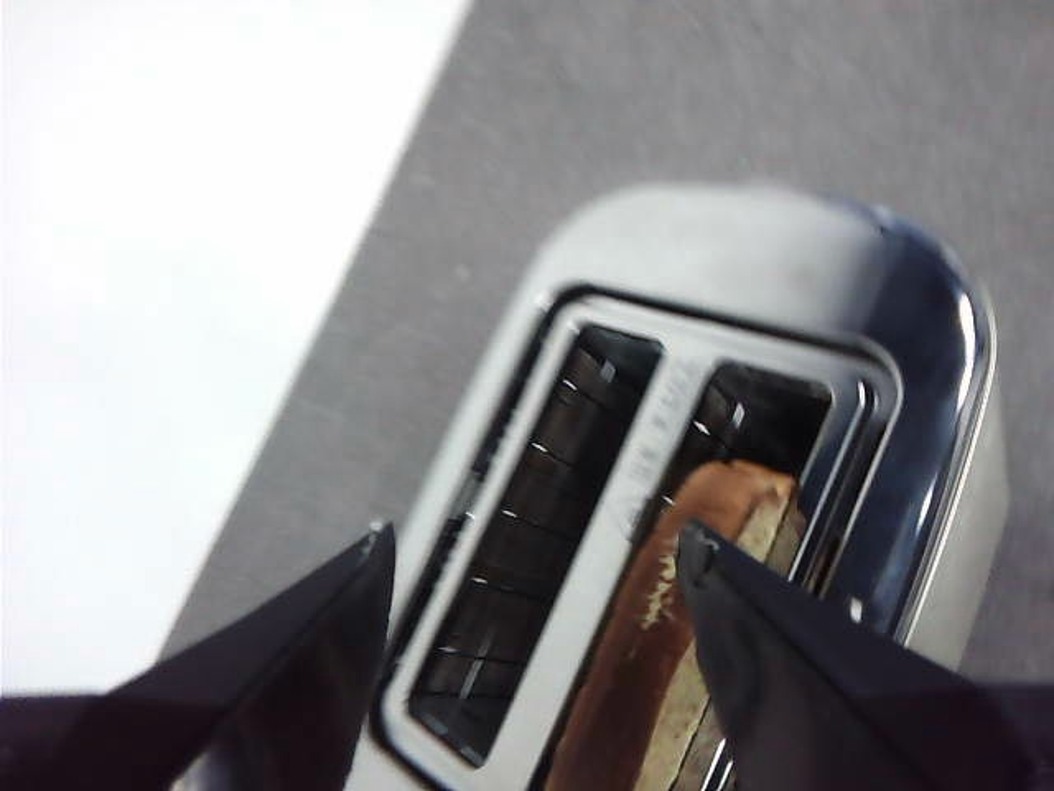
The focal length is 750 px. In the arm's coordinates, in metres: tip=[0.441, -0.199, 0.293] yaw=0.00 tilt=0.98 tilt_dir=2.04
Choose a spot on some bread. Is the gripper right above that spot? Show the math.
Bread: pixel (661, 658)
Spot straight below the gripper: (665, 618)
Gap right in the picture: about -0.003 m
Gap up in the picture: about -0.007 m
Picture right, in the arm's axes = (cos(yaw), sin(yaw)) = (cos(0.00), sin(0.00)) = (1.000, 0.000)
Picture up, in the arm's axes = (-sin(yaw), cos(yaw)) = (0.000, 1.000)
Move = gap right * picture right + gap up * picture up = -0.003 * (1.000, 0.000) + (-0.007) * (0.000, 1.000) = (-0.003, -0.007) m
Target = tip + move = (0.441, -0.199) + (-0.003, -0.007) = (0.438, -0.206) m
Distance to move = sqrt((-0.003)^2 + (-0.007)^2) = 0.008 m
Lined up (within 0.02 m)? 0.008 < 0.02, so yes
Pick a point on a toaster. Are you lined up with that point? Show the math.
Toaster: pixel (921, 348)
Spot straight below the gripper: (665, 618)
Gap right in the picture: about 0.056 m
Gap up in the picture: about 0.072 m
Picture right, in the arm's axes = (cos(yaw), sin(yaw)) = (cos(0.00), sin(0.00)) = (1.000, 0.000)
Picture up, in the arm's axes = (-sin(yaw), cos(yaw)) = (0.000, 1.000)
Move = gap right * picture right + gap up * picture up = 0.056 * (1.000, 0.000) + 0.072 * (0.000, 1.000) = (0.056, 0.072) m
Target = tip + move = (0.441, -0.199) + (0.056, 0.072) = (0.497, -0.127) m
Distance to move = sqrt(0.056^2 + 0.072^2) = 0.091 m
Lined up (within 0.02 m)? 0.091 >= 0.02, so no
